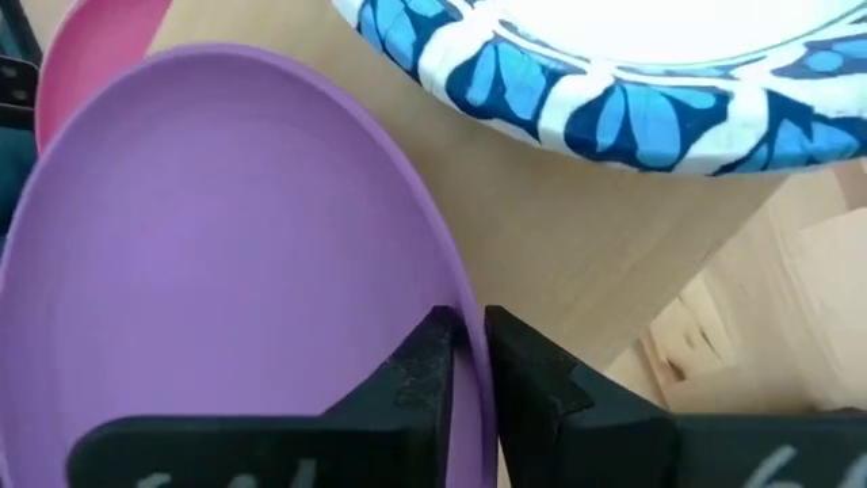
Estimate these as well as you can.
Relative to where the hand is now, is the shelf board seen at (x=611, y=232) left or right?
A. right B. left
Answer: A
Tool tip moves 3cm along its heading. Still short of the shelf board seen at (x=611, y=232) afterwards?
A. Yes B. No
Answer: B
